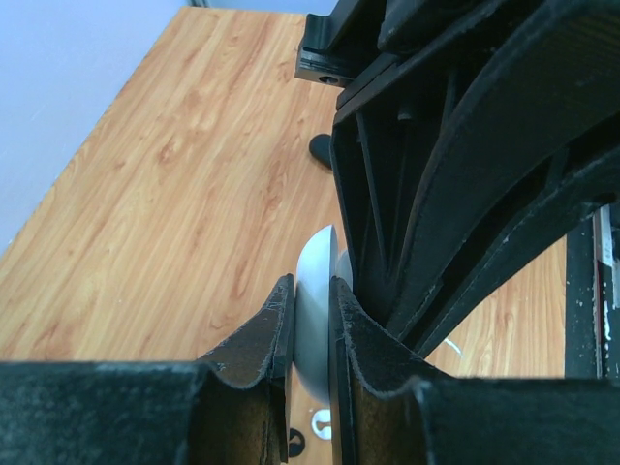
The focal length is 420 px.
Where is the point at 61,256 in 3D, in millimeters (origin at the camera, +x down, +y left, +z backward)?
(32, 332, -561)

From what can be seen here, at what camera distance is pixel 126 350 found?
48.3 cm

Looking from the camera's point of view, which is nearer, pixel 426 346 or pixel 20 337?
pixel 426 346

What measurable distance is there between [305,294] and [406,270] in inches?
1.78

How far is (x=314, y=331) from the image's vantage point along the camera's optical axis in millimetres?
130

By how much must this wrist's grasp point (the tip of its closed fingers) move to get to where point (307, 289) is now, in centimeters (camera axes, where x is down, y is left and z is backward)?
(0.0, 0.2, 1.0)

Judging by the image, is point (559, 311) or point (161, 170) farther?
point (161, 170)

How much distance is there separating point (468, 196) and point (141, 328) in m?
0.485

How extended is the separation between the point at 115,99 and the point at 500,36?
76.6cm

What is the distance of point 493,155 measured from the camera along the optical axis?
7.4cm

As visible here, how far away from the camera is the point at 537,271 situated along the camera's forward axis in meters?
0.467

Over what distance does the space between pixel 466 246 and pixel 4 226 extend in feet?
2.141

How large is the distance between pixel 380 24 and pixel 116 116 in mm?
682

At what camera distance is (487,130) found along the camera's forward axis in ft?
0.224

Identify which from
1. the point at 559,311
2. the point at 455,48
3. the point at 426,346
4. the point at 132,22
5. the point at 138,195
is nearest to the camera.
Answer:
the point at 455,48

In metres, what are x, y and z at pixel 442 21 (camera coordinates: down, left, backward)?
(-0.037, -0.023, -0.073)

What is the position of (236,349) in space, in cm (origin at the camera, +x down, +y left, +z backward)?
(2.3, 1.5, -8.4)

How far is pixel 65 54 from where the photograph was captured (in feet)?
2.005

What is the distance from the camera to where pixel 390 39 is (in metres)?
0.083

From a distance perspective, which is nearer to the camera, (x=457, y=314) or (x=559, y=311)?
(x=457, y=314)

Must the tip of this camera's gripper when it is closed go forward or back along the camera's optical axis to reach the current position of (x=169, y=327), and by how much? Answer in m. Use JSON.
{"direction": "forward", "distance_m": 0.341}

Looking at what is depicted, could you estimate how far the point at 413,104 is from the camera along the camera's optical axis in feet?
0.324

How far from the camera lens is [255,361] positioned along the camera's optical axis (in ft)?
0.251

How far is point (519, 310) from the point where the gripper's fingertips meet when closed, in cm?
38.0

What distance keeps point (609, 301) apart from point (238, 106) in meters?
0.564

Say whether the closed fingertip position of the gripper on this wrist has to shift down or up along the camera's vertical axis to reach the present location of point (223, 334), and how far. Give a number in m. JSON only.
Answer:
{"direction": "down", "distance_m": 0.098}

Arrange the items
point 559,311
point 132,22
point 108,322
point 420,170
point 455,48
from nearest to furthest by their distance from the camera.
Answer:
point 455,48 → point 420,170 → point 559,311 → point 108,322 → point 132,22
